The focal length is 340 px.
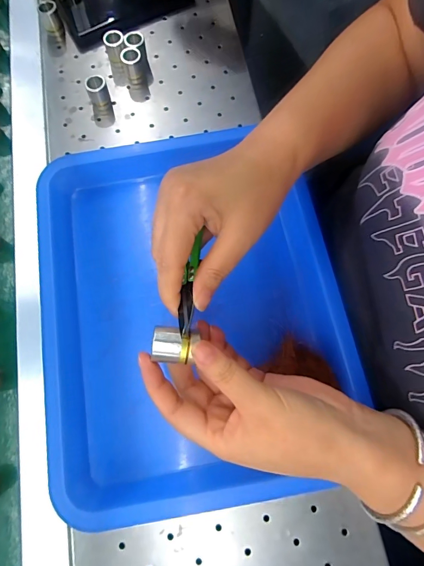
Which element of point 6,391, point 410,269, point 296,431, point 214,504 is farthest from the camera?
point 6,391

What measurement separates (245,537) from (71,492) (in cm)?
14.3

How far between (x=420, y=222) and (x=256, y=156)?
109 millimetres

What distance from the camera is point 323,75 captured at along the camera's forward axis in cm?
26.5

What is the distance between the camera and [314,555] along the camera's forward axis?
28.8 cm

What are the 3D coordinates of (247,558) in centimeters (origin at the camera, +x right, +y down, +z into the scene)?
(2.6, 21.5, 28.4)

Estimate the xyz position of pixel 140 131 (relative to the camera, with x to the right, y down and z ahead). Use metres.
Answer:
(-0.083, -0.174, 0.380)

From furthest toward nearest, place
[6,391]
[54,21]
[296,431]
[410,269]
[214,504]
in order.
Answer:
[54,21]
[6,391]
[214,504]
[410,269]
[296,431]

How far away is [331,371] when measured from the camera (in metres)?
0.298

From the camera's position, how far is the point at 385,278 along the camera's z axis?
0.800 ft

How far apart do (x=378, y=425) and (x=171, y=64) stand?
422mm

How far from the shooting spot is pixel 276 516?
0.293 metres

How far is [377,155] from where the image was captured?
0.815ft

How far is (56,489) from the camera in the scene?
268 mm

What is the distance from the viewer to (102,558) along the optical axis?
280mm

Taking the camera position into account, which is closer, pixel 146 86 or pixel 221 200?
pixel 221 200

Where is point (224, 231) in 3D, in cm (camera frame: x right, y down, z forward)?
(0.7, -3.2, 21.1)

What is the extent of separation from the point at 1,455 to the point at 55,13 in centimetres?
48.1

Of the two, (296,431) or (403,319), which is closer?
(296,431)

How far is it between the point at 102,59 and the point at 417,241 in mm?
407

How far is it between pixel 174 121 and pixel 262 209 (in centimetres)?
23.2

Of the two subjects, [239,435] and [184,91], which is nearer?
[239,435]

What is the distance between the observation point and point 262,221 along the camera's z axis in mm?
215
